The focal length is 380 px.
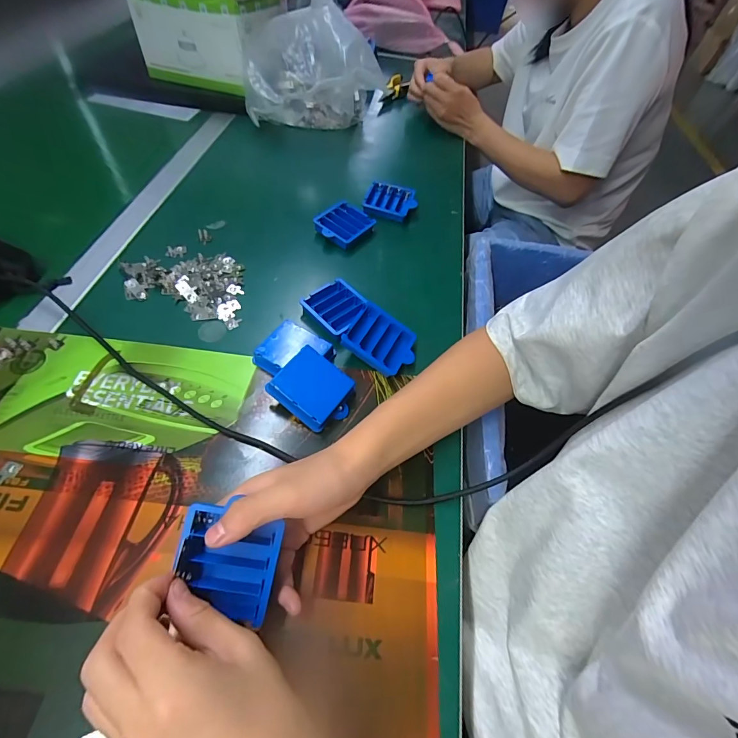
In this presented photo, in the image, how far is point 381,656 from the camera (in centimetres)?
28.5

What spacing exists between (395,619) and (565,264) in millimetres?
533

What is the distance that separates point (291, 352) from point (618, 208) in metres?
0.828

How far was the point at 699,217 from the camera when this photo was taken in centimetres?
22.0

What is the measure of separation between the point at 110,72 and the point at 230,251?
0.555 m

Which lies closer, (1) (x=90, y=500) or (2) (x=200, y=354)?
(1) (x=90, y=500)

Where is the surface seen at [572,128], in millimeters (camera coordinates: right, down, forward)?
(352, -419, 655)

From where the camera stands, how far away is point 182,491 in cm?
33.5

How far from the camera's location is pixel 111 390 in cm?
38.1

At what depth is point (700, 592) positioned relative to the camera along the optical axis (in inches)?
7.93

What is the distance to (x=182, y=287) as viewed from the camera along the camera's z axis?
45.5cm

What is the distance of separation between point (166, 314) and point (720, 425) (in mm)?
495

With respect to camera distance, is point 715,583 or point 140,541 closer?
point 715,583

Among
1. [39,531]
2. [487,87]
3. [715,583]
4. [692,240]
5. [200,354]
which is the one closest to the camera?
[715,583]

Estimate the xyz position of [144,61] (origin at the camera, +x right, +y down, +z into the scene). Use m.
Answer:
(-0.427, -0.585, 0.706)

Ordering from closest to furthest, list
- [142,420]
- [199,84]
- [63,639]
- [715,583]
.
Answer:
1. [715,583]
2. [63,639]
3. [142,420]
4. [199,84]

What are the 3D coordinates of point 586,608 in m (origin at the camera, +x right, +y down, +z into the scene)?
(0.173, 0.190, 0.312)

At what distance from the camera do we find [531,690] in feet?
1.083

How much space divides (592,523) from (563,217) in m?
0.770

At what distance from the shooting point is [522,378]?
0.364 metres

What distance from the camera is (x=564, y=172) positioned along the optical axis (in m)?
0.684

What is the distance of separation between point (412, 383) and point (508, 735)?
11.93 inches

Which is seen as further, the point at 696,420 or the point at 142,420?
the point at 142,420
